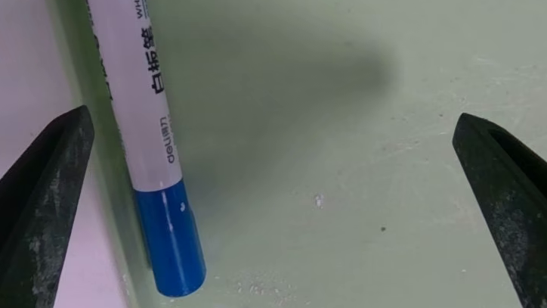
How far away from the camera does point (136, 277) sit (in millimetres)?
171

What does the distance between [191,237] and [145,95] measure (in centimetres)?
4.8

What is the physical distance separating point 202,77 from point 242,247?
0.060 m

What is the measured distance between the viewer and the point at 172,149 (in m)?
0.145

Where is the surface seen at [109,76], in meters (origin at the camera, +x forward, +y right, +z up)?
(0.132, -0.046, 0.022)

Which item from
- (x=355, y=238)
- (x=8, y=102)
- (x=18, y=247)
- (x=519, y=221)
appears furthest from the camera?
(x=355, y=238)

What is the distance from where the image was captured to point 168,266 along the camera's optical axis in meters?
0.152

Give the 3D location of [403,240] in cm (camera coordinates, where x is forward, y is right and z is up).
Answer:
(17.4, 4.5, -3.0)

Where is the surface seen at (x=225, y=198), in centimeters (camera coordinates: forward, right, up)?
(16.2, -1.6, -1.5)

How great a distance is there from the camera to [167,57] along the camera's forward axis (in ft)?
0.477

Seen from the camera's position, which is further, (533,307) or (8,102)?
(8,102)

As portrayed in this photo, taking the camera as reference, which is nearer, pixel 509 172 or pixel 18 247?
pixel 18 247

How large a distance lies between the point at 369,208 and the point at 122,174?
83 millimetres

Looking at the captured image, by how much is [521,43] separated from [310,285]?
4.13 inches

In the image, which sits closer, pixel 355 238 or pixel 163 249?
pixel 163 249

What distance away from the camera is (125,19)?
0.128 m

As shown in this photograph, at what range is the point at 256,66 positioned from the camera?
14.9 cm

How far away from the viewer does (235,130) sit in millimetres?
155

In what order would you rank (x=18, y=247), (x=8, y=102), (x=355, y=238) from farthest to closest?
(x=355, y=238)
(x=8, y=102)
(x=18, y=247)

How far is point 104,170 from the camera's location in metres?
0.157

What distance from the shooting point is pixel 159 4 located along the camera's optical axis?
0.459 feet

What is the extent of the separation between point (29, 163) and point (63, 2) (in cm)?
6.6
